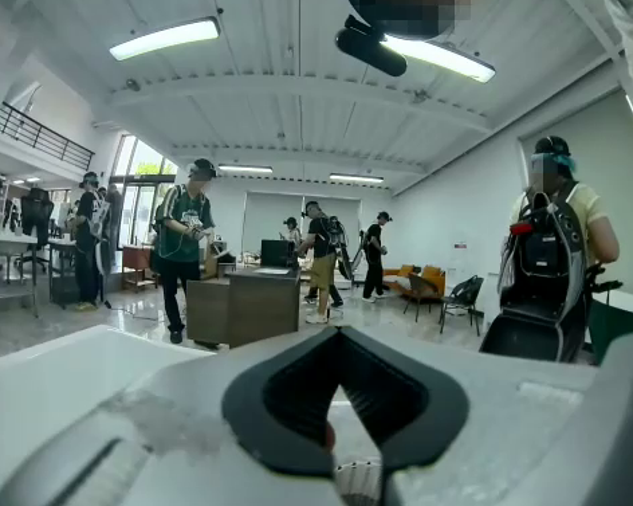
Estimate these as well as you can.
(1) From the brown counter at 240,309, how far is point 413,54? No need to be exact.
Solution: 2.37 m
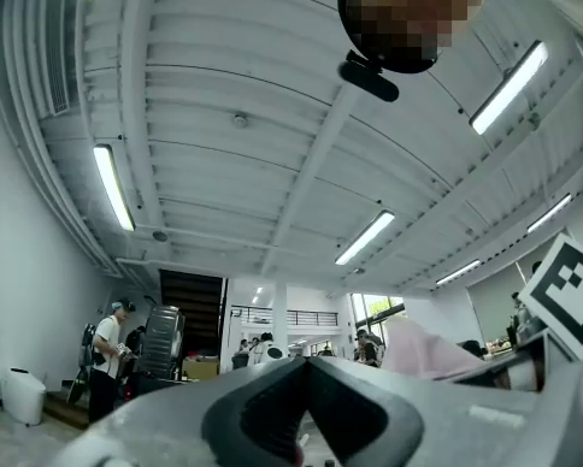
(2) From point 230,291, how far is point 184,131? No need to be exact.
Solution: 2.70 m
